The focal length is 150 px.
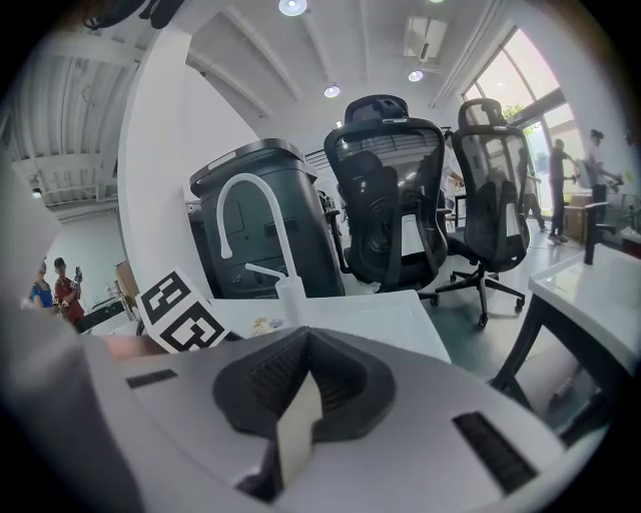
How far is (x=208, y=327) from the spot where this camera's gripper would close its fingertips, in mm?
110

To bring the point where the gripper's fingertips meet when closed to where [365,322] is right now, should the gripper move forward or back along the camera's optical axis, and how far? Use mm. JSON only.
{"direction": "forward", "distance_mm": 165}

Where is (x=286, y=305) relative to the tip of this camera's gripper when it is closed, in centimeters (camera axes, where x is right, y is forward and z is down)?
(-4.8, 18.7, 4.7)

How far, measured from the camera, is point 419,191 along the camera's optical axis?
527 mm

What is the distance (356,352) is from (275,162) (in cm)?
59.5

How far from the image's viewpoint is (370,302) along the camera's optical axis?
31.6cm

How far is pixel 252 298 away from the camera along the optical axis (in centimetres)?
60.5

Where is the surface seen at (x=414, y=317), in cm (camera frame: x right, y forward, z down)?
(18.5, 23.9, 11.4)

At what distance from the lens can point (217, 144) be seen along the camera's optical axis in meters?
1.50

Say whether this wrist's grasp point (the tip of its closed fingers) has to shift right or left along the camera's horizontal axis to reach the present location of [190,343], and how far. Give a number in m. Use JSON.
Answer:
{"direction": "left", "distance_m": 0.118}

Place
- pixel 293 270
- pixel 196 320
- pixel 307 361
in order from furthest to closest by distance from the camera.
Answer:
pixel 293 270 → pixel 196 320 → pixel 307 361

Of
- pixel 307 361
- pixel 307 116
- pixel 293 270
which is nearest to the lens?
pixel 307 361

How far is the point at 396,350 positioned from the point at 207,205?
0.77 meters

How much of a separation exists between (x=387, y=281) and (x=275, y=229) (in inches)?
18.89

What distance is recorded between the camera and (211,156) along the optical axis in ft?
4.68

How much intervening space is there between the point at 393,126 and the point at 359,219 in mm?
384

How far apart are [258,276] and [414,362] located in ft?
1.94

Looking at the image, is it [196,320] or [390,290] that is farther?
[390,290]

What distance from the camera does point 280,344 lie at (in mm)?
79

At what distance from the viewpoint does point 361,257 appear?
63.9 centimetres

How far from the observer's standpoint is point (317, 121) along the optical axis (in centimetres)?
407.9

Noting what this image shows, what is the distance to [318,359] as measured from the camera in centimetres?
9.0

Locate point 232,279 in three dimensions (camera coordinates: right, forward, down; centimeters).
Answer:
(-35.2, 60.4, 10.3)

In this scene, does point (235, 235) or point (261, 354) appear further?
point (235, 235)

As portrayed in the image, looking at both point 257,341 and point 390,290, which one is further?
point 390,290

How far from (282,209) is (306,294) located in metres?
0.33

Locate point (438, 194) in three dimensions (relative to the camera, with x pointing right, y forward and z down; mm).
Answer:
(541, 527, -264)
